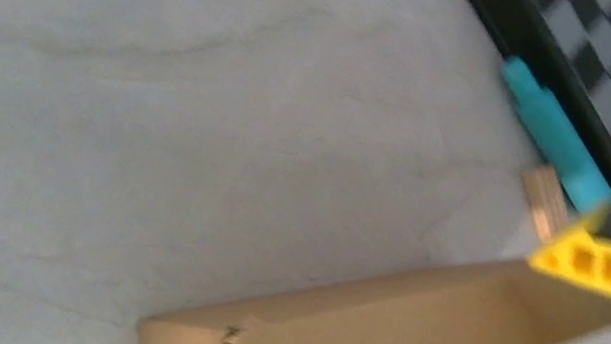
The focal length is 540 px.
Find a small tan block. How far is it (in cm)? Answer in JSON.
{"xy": [541, 200], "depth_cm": 45.2}
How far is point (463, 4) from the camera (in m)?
0.439
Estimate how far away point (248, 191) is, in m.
0.321
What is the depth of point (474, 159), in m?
0.430
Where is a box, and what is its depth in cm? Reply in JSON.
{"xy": [354, 340], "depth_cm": 18.9}
